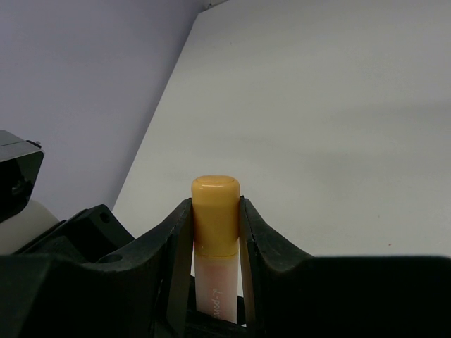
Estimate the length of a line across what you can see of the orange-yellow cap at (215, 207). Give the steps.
True span ≈ 4.2 cm
Opposite edges: (215, 175), (215, 255)
Span in the image = 255 − 175 = 80 px
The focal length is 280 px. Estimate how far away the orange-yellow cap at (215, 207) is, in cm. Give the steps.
Distance = focal length × true span / span in the image = 280 × 4.2 / 80 = 14.7 cm
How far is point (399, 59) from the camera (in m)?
0.301
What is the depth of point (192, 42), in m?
0.646
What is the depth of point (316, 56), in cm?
38.1
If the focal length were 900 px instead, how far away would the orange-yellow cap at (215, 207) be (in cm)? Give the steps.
Distance = focal length × true span / span in the image = 900 × 4.2 / 80 = 47.2 cm
